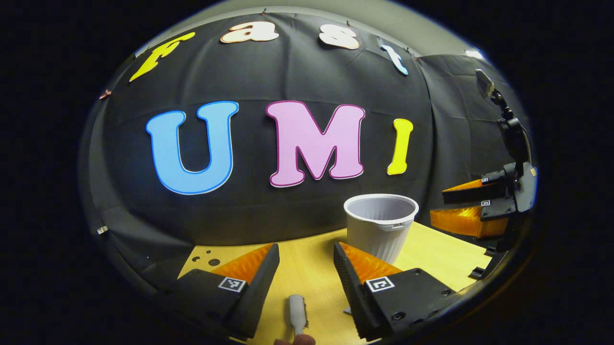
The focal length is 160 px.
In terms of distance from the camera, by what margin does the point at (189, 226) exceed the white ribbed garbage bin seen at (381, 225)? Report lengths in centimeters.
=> 10.6cm
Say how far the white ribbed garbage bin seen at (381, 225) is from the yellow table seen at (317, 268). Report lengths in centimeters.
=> 28.6cm
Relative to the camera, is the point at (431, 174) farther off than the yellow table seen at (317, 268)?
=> Yep
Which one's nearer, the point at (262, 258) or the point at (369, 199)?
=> The point at (262, 258)
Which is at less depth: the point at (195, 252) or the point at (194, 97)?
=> The point at (194, 97)
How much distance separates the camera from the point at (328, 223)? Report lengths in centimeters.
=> 58.8cm
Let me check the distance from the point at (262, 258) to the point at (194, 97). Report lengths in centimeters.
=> 49.5cm
